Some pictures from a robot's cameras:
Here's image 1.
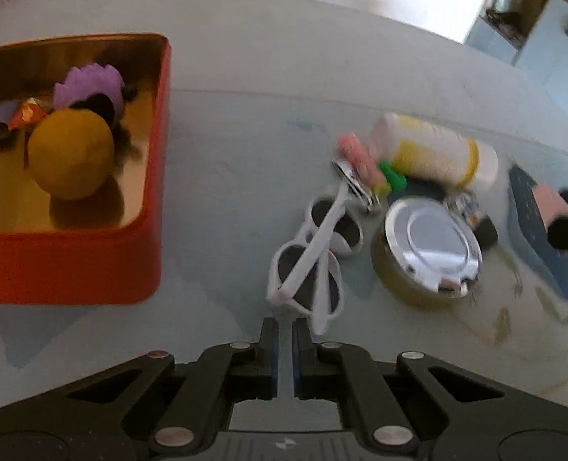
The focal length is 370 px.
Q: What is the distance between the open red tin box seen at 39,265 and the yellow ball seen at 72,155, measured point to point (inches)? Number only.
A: 2.5
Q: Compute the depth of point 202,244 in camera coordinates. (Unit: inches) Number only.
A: 8.5
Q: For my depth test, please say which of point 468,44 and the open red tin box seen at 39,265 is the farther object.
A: point 468,44
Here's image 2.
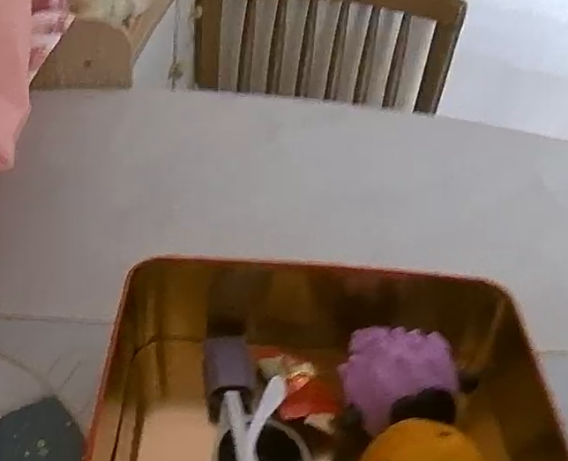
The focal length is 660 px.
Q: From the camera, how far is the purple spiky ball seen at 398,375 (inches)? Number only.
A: 10.6
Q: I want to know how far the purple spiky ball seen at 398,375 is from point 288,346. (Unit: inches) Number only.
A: 3.1
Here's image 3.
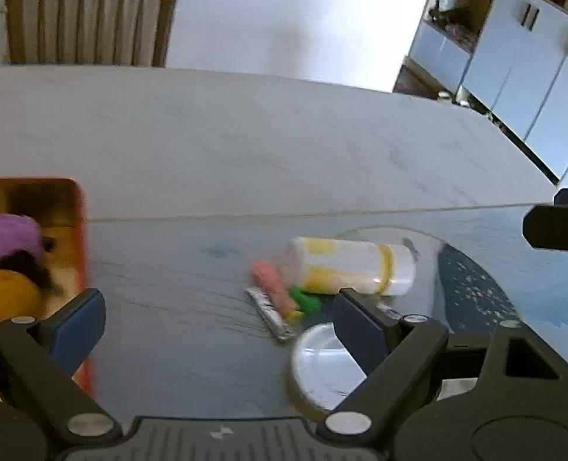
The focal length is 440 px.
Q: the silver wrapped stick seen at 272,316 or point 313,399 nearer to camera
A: point 313,399
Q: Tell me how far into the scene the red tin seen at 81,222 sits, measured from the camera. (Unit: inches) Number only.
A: 10.7
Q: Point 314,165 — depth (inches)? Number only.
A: 19.9
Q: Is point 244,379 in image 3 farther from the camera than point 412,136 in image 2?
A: No
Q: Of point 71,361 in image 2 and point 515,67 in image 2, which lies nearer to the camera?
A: point 71,361 in image 2
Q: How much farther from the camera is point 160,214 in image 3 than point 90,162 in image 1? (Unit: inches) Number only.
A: 8.3
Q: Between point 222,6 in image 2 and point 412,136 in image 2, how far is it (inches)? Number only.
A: 25.3
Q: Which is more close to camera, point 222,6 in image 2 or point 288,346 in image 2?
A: point 288,346 in image 2
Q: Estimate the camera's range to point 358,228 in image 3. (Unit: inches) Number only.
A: 17.5
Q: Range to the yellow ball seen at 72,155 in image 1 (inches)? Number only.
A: 6.7
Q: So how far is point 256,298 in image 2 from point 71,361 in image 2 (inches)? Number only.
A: 4.1
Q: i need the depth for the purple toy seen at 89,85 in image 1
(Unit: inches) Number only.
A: 8.1
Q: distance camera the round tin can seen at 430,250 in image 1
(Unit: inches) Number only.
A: 8.6
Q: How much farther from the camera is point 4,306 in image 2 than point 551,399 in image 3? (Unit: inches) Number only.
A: 11.6
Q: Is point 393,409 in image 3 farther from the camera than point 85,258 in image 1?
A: No
